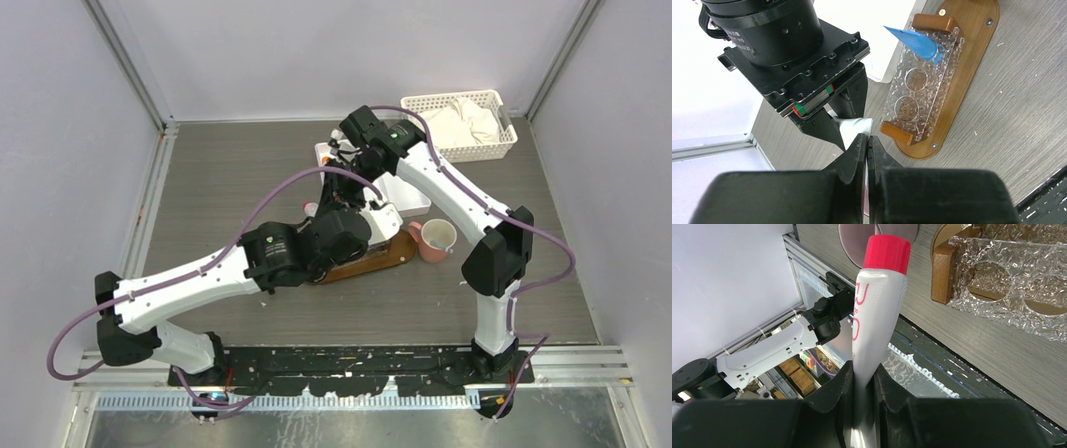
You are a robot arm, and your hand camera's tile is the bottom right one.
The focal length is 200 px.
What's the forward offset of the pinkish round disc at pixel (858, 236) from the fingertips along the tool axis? 233 millimetres
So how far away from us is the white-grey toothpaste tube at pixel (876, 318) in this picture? 112 millimetres
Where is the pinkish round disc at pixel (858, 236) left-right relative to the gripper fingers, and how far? 10 millimetres left
